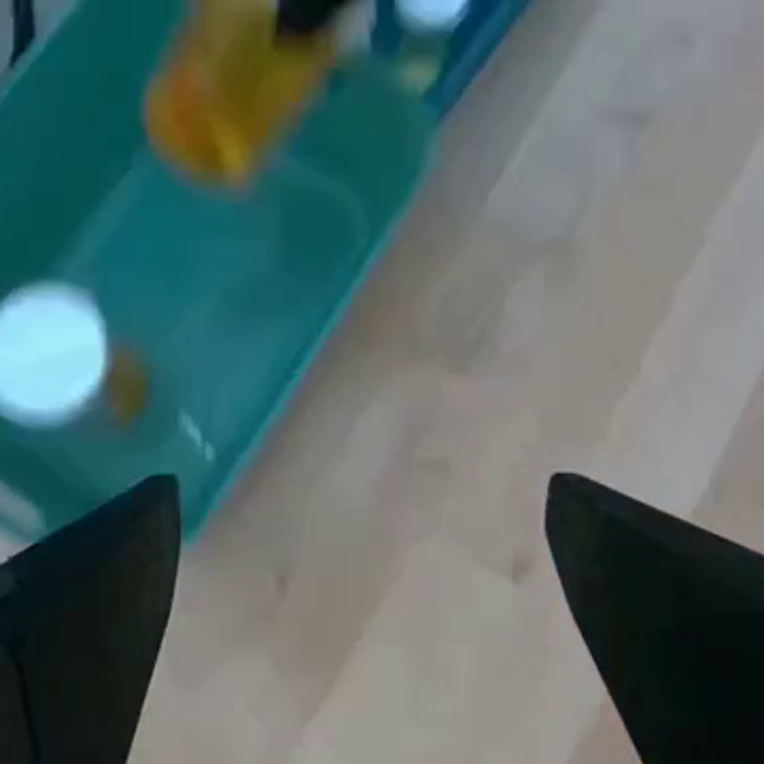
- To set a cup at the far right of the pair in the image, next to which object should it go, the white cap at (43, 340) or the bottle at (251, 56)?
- the bottle
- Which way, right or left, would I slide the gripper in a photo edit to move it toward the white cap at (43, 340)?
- left
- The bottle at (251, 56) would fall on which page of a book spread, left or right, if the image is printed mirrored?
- right
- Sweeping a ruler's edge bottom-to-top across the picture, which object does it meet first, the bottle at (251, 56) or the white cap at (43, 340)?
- the white cap
